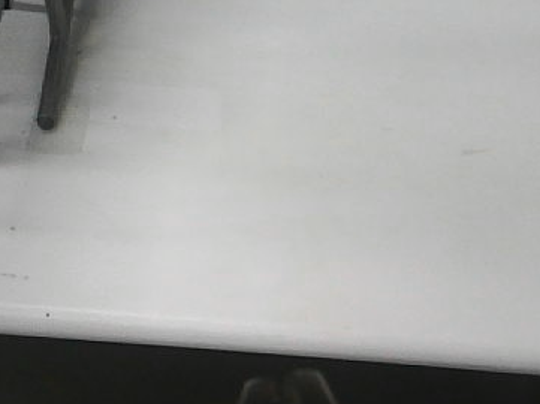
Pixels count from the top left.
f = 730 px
- estimated depth of pixel (225, 29): 457 millimeters
- estimated depth of pixel (416, 156): 418 millimeters
- pixel (509, 258) camera range: 389 millimeters
- pixel (302, 48) depth: 454 millimeters
- pixel (204, 322) z-depth: 360 millimeters
